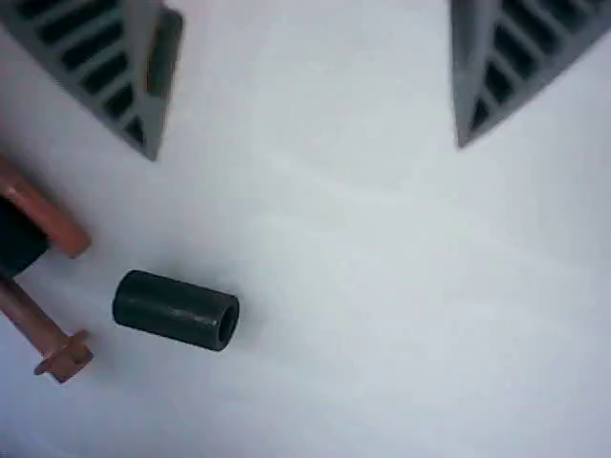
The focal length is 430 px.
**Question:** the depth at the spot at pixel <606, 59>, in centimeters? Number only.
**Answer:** 17.4

